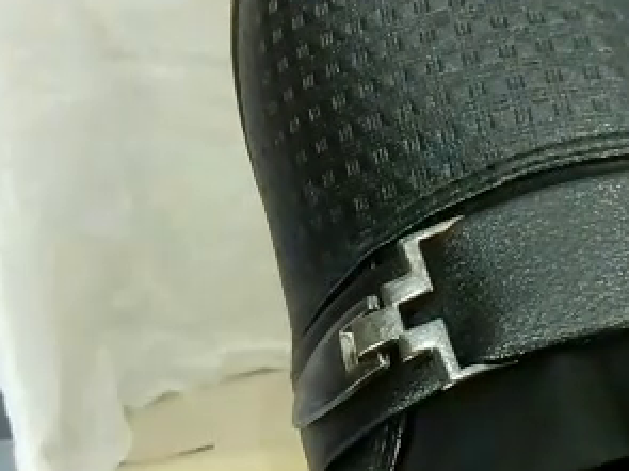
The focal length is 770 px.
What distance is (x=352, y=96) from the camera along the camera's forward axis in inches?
4.40

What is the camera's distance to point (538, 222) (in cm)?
9.6

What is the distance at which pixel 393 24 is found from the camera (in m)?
0.109

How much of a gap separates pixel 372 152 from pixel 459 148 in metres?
0.013

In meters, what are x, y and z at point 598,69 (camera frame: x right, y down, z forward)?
(0.039, -0.024, 0.102)

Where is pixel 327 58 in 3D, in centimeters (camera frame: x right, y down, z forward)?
(0.2, -2.7, 11.5)

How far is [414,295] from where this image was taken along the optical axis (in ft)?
0.327

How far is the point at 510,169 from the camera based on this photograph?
99mm

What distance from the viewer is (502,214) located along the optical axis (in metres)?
0.098

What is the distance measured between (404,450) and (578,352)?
26mm

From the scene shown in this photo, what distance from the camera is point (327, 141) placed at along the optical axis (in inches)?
4.48

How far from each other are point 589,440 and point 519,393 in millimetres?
11

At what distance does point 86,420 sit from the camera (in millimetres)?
252

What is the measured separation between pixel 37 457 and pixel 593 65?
21.2 cm

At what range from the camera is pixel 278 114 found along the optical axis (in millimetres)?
122

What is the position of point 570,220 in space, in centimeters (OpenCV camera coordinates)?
(3.3, -0.3, 9.5)

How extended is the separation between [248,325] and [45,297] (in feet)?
0.344

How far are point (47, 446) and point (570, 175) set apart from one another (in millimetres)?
202
